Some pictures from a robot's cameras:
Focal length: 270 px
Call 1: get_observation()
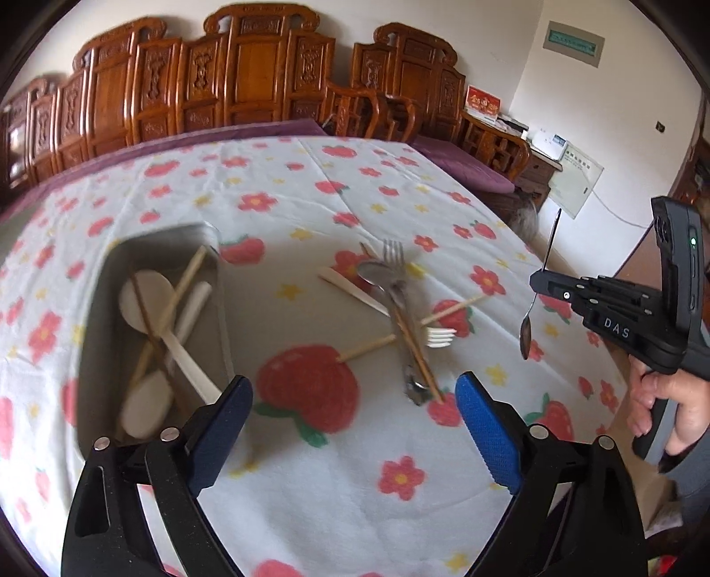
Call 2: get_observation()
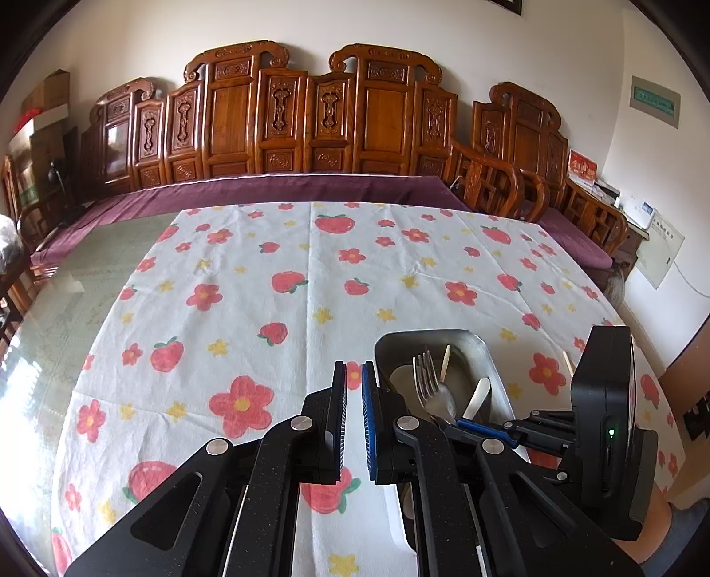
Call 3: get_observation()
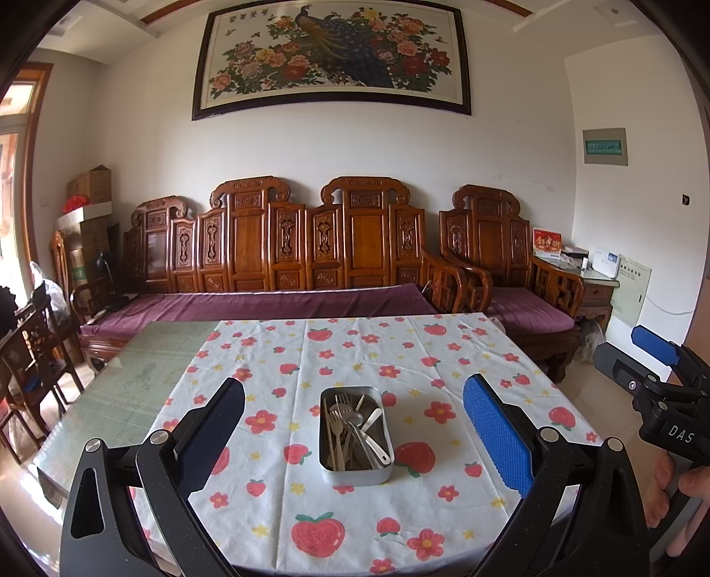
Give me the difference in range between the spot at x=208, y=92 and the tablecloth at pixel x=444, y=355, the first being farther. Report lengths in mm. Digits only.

434

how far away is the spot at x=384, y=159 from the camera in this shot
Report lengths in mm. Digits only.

1472

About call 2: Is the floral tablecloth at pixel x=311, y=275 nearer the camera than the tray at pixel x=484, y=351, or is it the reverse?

tray

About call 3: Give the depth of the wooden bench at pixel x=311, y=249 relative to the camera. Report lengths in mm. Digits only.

1542

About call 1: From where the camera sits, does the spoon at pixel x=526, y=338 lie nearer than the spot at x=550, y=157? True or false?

True.

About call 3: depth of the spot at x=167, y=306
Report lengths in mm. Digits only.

1309

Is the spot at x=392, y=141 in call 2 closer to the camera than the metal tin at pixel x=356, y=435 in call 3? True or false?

False.

